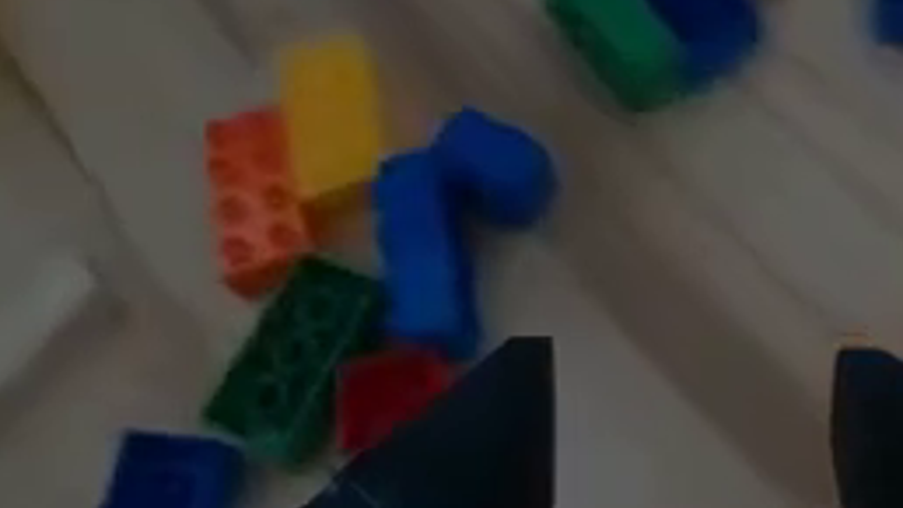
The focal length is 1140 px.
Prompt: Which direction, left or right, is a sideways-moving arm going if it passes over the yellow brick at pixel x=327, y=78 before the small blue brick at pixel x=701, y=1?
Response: right

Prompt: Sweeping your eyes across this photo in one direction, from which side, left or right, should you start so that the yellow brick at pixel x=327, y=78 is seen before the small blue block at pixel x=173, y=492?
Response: right

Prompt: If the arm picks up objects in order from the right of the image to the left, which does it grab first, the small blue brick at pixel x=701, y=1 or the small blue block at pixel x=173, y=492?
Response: the small blue brick

